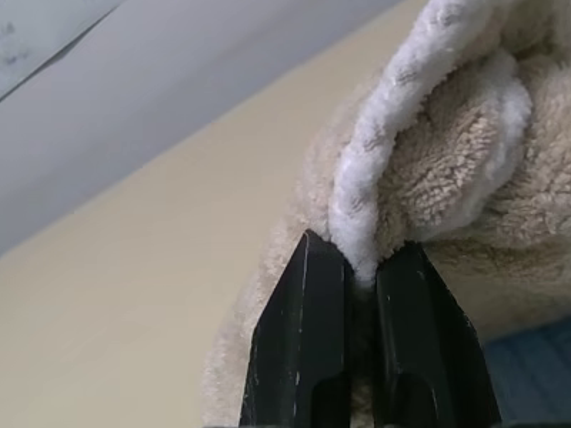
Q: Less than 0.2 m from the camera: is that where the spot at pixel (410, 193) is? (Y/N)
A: Y.
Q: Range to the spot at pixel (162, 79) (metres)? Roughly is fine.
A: 1.22 m.
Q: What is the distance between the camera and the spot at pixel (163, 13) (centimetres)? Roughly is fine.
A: 115 cm.
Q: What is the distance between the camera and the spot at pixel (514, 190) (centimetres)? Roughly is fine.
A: 11 cm.
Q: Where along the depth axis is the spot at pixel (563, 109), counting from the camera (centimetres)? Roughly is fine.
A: 11 cm.
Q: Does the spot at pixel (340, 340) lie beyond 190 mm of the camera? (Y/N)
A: N.
